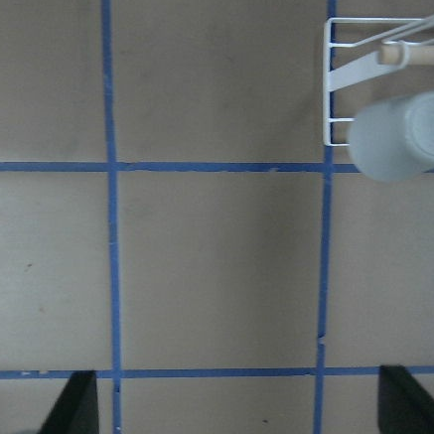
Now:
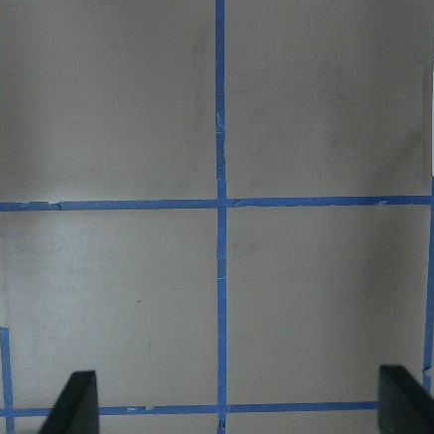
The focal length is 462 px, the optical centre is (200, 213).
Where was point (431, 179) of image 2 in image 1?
[323, 146]
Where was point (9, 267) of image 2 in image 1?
out of view
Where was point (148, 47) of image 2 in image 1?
[32, 4]
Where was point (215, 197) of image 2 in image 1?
[104, 160]
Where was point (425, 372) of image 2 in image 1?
[319, 340]
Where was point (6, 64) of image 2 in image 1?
out of view
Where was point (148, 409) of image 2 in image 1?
[42, 373]
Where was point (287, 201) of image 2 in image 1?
[178, 165]
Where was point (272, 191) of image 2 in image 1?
[163, 155]
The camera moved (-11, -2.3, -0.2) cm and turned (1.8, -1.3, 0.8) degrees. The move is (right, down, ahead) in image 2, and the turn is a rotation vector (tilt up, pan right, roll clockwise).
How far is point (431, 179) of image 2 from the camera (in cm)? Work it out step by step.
Match in image 1: (323, 146)
Lens distortion: small
Without the rotation = (323, 146) rotated by (-1.8, 1.3, -0.8) degrees = (333, 159)
Shift in x = 333 - 431 = -98 px
Pixels from centre = 333 - 200 = 133 px
Depth = (focal length * move right - pixels from centre * move ahead) / shift = (462 * (-11) - 133 * (-0.2)) / (-98) = (-5082 - (-26.6)) / (-98) = -5055.4 / (-98) = 51.6 cm
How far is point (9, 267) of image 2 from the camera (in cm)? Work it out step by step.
Match in image 1: out of view, so can't triangulate
Depth: about 51.6 cm
